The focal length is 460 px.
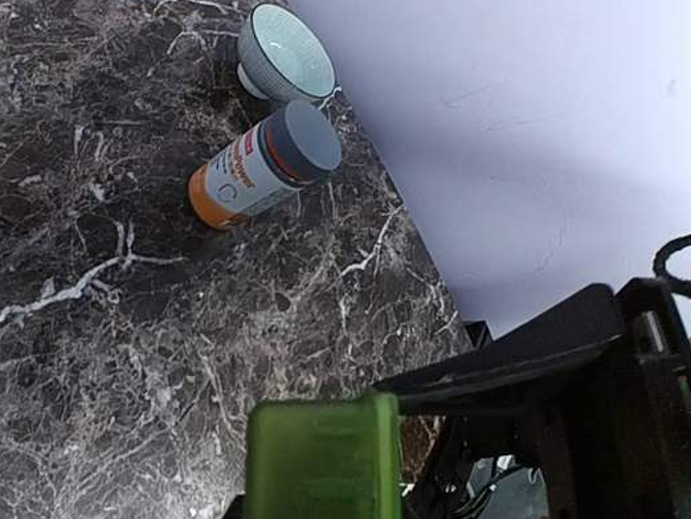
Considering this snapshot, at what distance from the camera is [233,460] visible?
27.8 cm

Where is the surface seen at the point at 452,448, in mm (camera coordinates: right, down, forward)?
(126, 216, 487)

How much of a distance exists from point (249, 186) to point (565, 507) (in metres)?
0.25

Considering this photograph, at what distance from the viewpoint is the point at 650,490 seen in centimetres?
9.5

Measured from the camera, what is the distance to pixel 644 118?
1.579 ft

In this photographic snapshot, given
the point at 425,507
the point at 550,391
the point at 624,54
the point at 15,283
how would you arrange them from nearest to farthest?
the point at 550,391
the point at 15,283
the point at 425,507
the point at 624,54

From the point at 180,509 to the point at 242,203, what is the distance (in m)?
0.20

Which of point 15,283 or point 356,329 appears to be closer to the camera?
point 15,283

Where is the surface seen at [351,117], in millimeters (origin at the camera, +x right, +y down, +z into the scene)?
(9, -182, 563)

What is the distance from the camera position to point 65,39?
265mm

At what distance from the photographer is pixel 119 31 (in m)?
0.31

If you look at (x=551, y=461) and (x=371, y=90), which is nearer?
(x=551, y=461)

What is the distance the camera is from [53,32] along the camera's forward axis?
25.8cm

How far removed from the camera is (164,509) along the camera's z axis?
227 millimetres

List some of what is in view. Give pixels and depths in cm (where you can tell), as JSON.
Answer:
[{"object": "pale green bowl", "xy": [283, 57]}, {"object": "grey cap", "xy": [306, 141], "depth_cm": 26.7}, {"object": "pill box", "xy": [323, 483], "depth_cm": 6.2}]

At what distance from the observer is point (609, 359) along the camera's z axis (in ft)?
0.40

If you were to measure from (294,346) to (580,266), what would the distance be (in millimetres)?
463

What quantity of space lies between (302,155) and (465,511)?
46.1 centimetres
